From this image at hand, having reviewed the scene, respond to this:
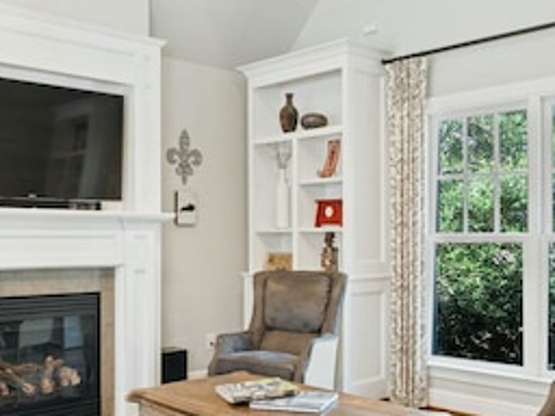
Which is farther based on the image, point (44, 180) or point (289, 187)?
point (289, 187)

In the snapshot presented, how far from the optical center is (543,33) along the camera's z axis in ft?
15.6

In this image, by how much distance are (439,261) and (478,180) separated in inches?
25.5

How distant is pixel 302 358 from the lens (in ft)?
15.0

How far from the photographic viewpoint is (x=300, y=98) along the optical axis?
6.21 metres

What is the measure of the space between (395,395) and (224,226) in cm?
197

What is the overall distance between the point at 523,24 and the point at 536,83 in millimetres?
393

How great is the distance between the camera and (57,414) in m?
4.90

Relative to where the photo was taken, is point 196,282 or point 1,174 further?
point 196,282

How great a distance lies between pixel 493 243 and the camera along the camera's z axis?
5091mm

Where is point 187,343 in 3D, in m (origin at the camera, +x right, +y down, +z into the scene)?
(-0.71, 1.08, 5.94)

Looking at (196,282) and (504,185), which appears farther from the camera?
(196,282)

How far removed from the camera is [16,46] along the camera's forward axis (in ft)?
15.4

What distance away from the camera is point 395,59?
17.9ft

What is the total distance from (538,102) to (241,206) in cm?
257

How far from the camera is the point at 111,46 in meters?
5.11

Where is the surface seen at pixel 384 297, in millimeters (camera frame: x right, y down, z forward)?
(795, 671, 5543)

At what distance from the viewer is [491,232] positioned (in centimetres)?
510

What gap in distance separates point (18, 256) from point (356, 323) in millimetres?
2300

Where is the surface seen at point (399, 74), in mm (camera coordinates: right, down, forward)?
(870, -933, 5412)

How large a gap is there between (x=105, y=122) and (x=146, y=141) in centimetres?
30
